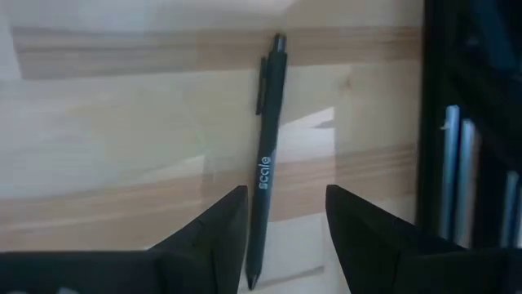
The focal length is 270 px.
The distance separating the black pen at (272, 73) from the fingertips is 6.6 cm.
